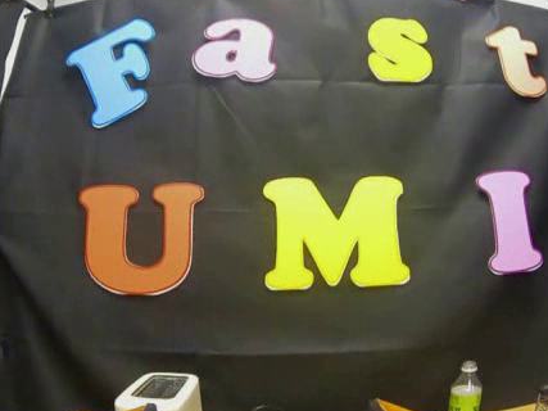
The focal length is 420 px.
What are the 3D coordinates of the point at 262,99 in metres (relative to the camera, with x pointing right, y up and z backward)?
(-0.030, 0.312, -1.030)

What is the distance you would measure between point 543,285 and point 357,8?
1039mm

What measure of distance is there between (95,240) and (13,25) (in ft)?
2.877

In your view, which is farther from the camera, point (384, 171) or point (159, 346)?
point (384, 171)

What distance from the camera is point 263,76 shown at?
3.437 feet

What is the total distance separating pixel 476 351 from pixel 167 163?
917 mm

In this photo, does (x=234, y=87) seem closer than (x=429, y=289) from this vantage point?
No

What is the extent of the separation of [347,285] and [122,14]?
1.101m

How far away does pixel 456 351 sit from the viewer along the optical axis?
2.785 ft

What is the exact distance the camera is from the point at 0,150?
95.1 cm

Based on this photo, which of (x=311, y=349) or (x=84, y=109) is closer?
(x=311, y=349)

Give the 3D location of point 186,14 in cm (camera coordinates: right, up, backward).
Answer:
(-25.7, 64.7, -108.3)

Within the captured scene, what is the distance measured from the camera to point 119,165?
38.27 inches

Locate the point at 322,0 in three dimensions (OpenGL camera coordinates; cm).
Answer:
(14.9, 72.1, -111.9)

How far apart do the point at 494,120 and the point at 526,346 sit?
67.6 cm

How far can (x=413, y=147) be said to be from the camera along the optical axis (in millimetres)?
1002

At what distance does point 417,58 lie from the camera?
1061 millimetres

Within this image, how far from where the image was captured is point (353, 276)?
925 millimetres

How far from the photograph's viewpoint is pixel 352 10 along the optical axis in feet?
3.652

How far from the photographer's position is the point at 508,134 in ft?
3.187

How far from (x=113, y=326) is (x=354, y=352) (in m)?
0.572
